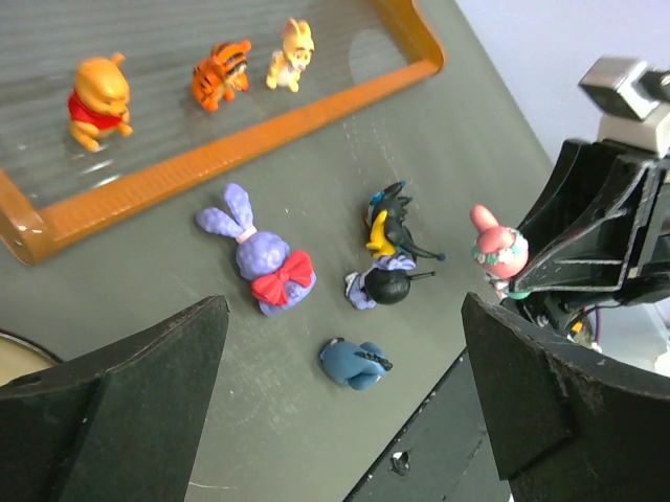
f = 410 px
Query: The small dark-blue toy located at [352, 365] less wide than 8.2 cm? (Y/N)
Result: Y
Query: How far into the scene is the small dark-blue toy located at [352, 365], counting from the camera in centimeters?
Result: 27.5
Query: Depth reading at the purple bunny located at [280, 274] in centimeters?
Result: 26.4
